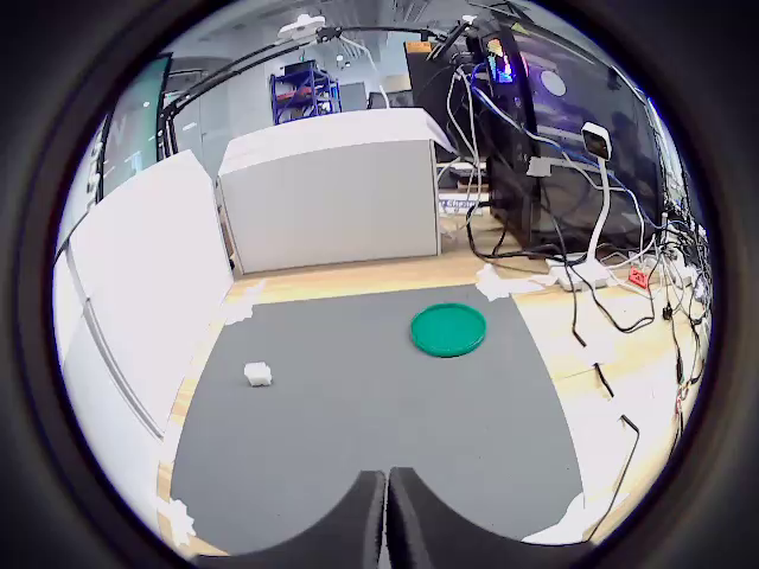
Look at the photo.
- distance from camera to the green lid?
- Approximately 0.366 m
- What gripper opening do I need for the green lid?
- Approximately 0.084 m
